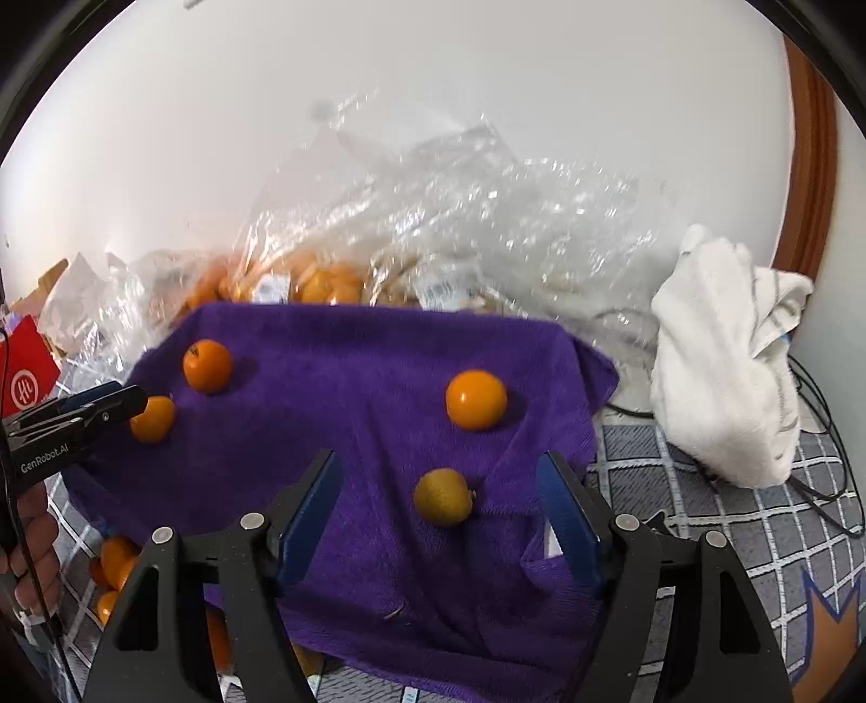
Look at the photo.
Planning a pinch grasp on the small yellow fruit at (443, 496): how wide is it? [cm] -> 2.5
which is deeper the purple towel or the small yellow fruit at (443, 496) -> small yellow fruit
